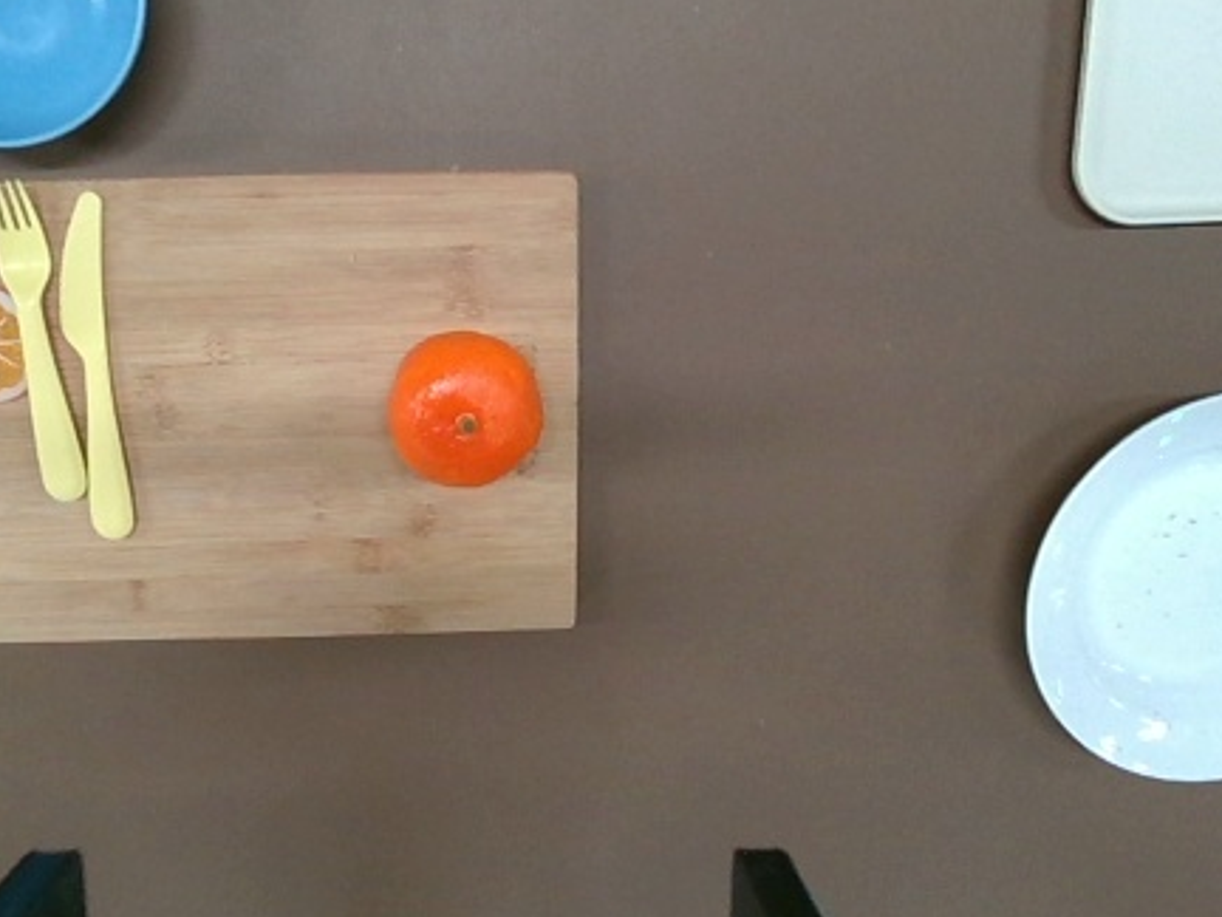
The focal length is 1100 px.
Pushing the cutting board at <267, 298> rightward: does that bring it nearer the image centre?
1: no
2: yes
2
Where, right or left, would the plate at <1203, 575> be in a top-bottom flipped copy of the picture?
1: right
2: left
1
